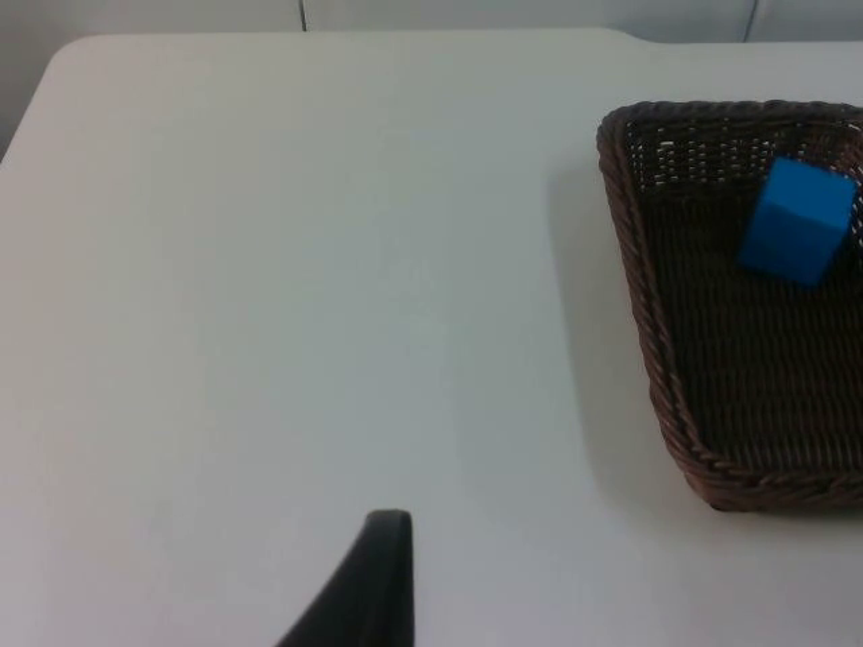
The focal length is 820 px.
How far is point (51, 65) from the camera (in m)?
0.706
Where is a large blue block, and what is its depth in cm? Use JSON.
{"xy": [798, 220], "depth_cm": 48.6}
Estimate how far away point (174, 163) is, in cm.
62.0
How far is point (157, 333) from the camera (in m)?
0.514
